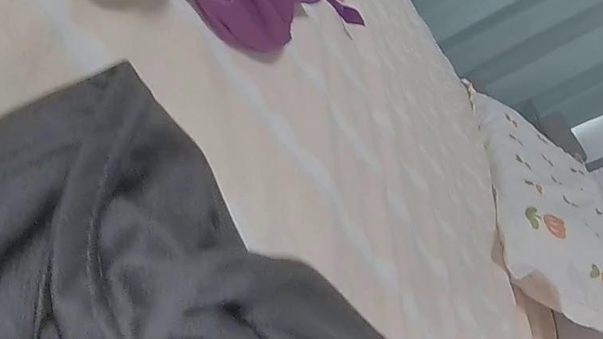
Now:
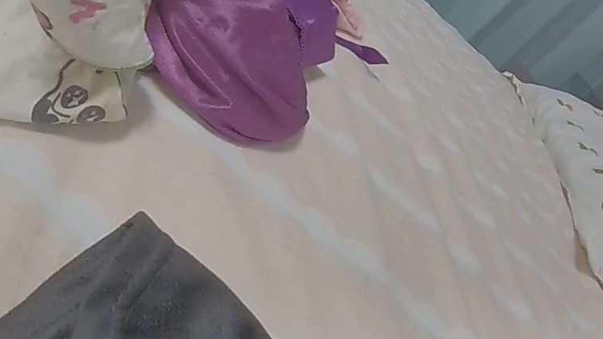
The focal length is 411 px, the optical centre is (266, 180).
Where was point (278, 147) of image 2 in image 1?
[259, 56]
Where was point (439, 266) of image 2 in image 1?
[376, 203]
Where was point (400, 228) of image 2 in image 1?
[349, 159]
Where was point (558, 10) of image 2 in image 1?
[526, 37]
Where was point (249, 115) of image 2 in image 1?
[243, 17]
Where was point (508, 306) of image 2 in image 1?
[428, 260]
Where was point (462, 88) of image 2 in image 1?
[422, 76]
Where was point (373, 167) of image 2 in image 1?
[334, 104]
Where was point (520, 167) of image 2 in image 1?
[459, 159]
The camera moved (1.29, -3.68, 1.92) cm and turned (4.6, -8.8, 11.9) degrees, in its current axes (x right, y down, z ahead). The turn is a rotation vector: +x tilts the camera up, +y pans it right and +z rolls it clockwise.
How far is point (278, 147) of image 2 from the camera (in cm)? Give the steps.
In image 1: (259, 56)
Lens distortion: small
Corrected for the turn = (259, 56) rotated by (-4.6, 8.8, -11.9) degrees = (300, 88)
Shift in y = 88 − 147 = -59 px
Pixels from centre = 88 − 180 = -92 px
Depth = (focal length × move down − pixels from centre × move ahead) ÷ shift = (411 × (-3.68) − (-92) × 1.92) ÷ (-59) = (-1512.48 − (-176.64)) ÷ (-59) = -1335.84 ÷ (-59) = 22.6 cm
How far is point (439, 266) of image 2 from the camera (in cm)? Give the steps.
In image 1: (376, 203)
Lens distortion: too large to triangulate
Depth by eye ≈ 24.6 cm
